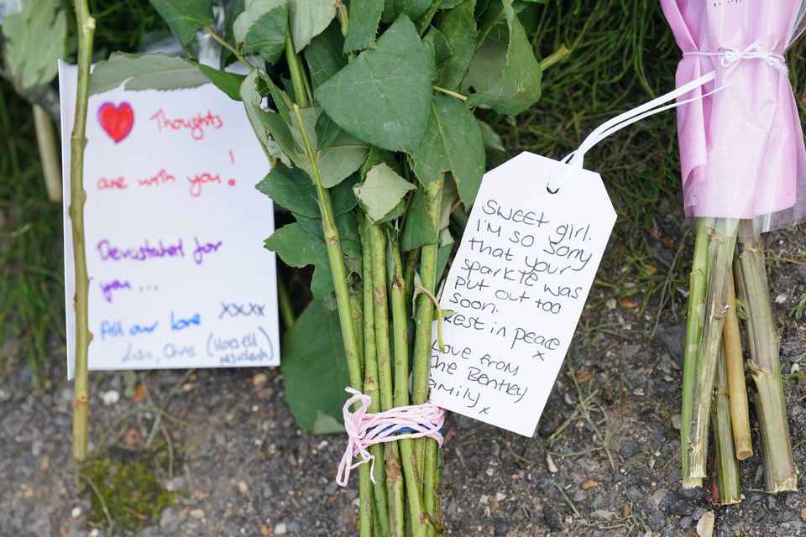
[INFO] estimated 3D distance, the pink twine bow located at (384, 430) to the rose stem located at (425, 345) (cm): 4.2
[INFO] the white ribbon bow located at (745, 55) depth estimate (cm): 48.5
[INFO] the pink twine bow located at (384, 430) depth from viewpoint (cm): 49.0
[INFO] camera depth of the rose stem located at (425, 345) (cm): 49.3
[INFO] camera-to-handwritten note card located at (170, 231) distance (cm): 59.1
